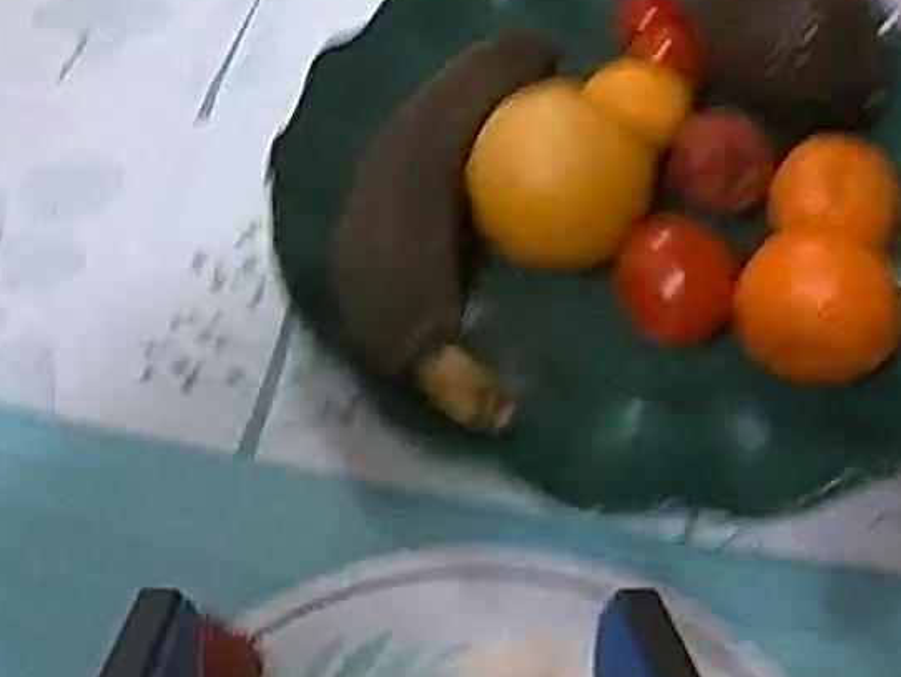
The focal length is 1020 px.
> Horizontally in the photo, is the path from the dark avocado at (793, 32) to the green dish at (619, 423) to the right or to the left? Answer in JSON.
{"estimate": "left"}
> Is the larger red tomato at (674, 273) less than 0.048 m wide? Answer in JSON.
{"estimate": true}
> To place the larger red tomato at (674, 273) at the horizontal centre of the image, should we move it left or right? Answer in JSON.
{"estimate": "left"}
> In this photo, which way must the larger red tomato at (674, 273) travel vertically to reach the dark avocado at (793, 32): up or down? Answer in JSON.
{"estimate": "up"}
